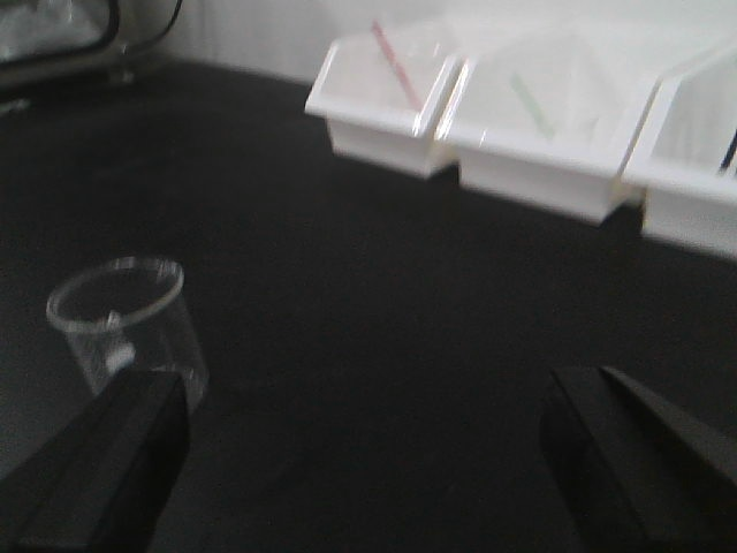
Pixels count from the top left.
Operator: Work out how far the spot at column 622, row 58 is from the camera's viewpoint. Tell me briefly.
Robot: 557mm from the camera.
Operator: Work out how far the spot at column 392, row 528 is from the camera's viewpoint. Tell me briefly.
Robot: 238mm from the camera.
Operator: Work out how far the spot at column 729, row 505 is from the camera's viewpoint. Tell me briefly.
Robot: 68mm from the camera.
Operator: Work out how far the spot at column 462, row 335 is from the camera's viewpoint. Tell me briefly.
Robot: 342mm from the camera.
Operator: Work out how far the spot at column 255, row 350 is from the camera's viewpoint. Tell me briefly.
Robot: 343mm from the camera.
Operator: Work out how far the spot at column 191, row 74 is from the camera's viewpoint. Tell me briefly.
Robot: 1028mm from the camera.
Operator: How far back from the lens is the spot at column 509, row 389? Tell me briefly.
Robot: Depth: 302mm.
